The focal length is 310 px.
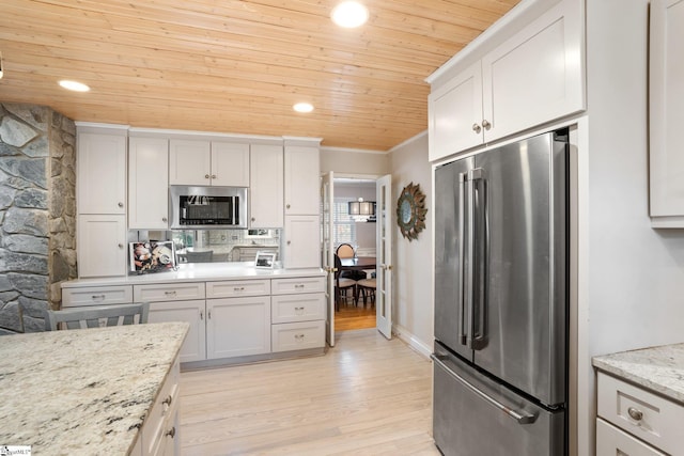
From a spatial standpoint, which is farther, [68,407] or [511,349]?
[511,349]

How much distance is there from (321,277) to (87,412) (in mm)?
2596

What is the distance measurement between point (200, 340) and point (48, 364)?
6.62 feet

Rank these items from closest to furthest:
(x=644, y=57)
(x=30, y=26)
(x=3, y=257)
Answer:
1. (x=644, y=57)
2. (x=30, y=26)
3. (x=3, y=257)

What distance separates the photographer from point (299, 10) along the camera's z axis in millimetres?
1416

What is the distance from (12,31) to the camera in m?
1.58

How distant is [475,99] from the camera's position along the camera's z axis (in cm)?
165

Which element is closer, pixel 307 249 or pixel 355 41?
pixel 355 41

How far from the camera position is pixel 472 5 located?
1393mm

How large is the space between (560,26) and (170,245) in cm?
368

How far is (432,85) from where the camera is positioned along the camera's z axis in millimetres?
2070

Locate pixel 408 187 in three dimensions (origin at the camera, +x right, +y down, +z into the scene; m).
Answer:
(0.78, -0.47, 3.60)

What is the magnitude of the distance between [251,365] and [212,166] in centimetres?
213

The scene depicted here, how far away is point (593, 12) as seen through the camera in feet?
3.76

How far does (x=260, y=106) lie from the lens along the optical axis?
8.38ft

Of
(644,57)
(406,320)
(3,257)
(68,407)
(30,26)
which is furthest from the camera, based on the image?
(406,320)

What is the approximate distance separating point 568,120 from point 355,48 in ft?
3.66

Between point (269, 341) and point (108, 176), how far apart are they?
229cm

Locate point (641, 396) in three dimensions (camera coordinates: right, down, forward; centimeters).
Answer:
(102, 57, 104)

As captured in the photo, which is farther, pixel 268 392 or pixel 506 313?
pixel 268 392

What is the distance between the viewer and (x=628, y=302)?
1212 millimetres

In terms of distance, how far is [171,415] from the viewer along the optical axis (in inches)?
50.6

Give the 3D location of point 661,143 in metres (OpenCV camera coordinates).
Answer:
(1.25, -0.33, 1.21)
